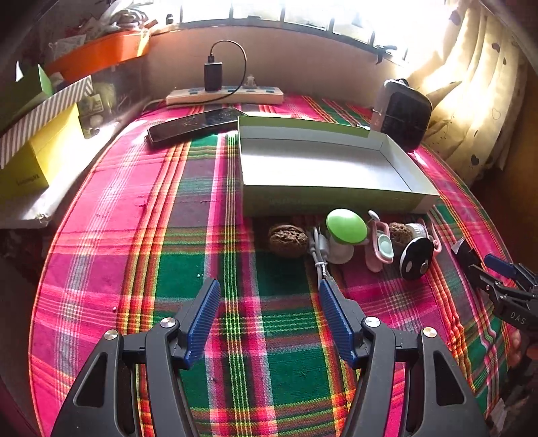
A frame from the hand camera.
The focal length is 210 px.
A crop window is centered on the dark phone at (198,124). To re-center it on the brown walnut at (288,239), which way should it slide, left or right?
right
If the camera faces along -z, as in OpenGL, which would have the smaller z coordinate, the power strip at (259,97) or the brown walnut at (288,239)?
the power strip
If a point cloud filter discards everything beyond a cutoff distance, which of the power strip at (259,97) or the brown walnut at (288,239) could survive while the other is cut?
the brown walnut
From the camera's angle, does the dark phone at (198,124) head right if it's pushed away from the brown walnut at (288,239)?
no
